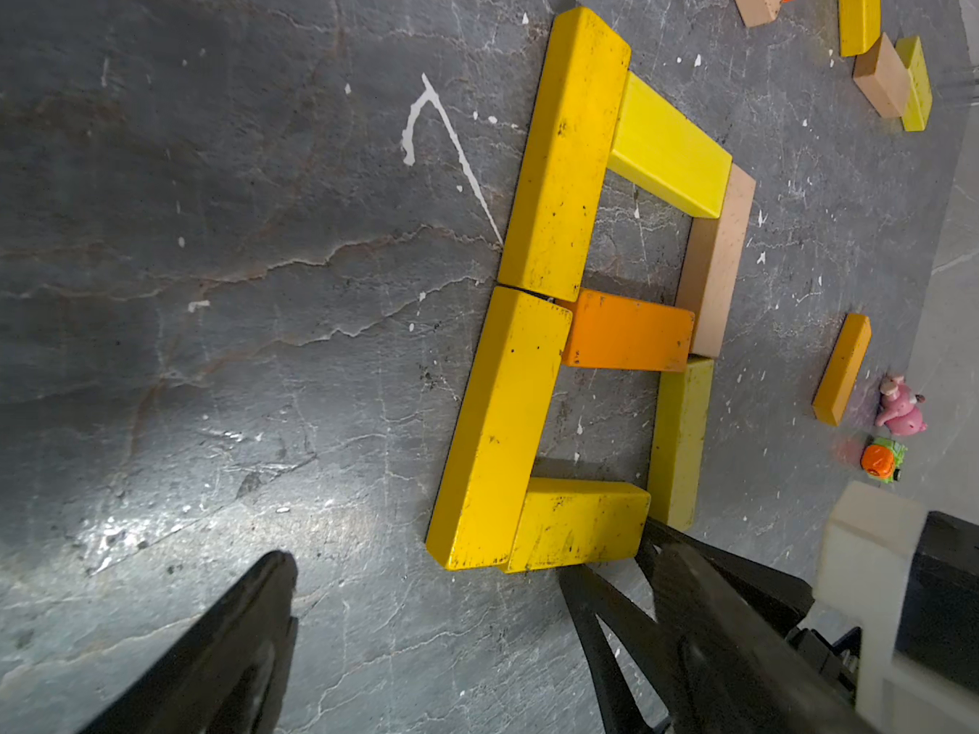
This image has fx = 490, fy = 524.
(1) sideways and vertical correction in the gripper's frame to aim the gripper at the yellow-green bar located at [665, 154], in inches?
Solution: 3.1in to the right, 2.0in up
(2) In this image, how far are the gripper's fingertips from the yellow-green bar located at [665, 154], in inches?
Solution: Around 6.7in
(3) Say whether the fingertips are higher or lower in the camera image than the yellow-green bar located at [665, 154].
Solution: Lower
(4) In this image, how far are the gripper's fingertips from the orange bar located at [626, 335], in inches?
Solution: Around 5.1in
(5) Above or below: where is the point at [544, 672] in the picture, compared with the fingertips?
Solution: Below
